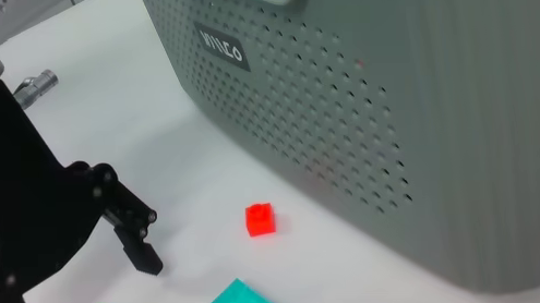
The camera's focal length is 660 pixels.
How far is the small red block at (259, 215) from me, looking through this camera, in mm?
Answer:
389 mm.
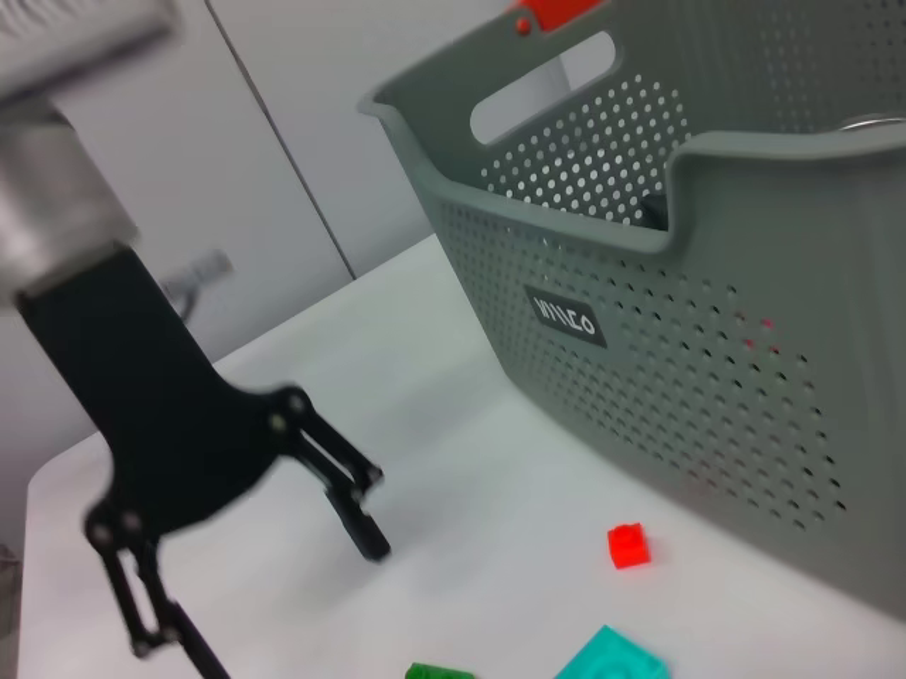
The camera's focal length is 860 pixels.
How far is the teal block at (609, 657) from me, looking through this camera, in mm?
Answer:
333 mm.
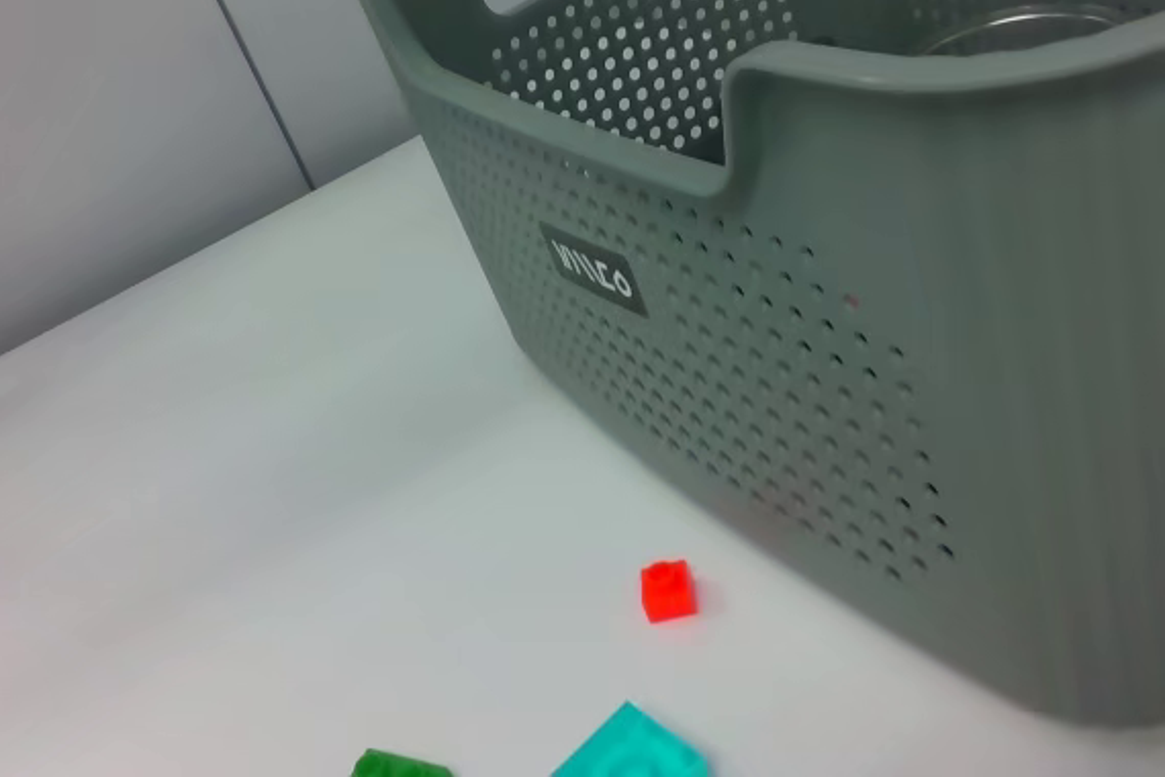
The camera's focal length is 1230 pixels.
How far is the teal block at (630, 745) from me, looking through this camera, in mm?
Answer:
347 mm.
